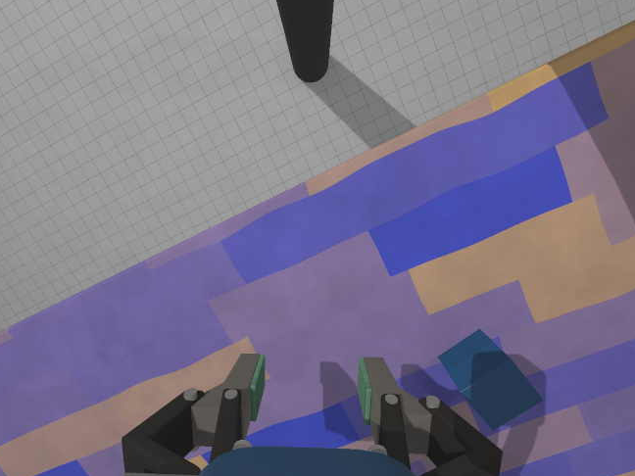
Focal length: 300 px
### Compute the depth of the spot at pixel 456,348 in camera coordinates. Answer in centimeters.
The depth is 20.8 centimeters.

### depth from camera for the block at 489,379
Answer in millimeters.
177 millimeters or so.

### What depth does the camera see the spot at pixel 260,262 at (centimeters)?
About 19.9 centimeters.

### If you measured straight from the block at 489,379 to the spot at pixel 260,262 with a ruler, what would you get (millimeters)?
It comes to 155 millimeters.

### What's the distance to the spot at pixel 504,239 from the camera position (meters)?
0.195 meters.

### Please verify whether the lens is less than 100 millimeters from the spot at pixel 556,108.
no

